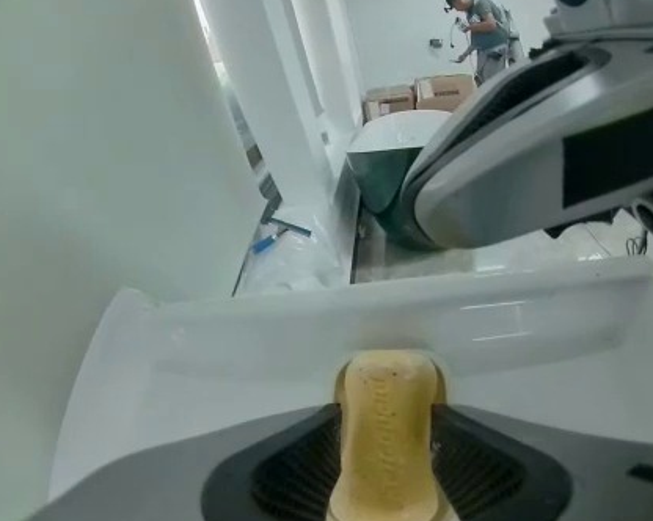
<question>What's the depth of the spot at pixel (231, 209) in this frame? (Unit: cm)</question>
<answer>81.2 centimeters</answer>
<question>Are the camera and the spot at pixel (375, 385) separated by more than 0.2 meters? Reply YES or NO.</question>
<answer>NO</answer>
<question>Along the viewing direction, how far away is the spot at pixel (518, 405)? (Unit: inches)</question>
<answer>3.7 inches</answer>
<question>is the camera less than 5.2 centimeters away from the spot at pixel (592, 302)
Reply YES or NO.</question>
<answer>NO</answer>
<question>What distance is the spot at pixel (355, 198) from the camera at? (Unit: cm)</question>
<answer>155.4 centimeters</answer>
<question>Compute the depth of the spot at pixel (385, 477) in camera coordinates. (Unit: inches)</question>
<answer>2.6 inches</answer>
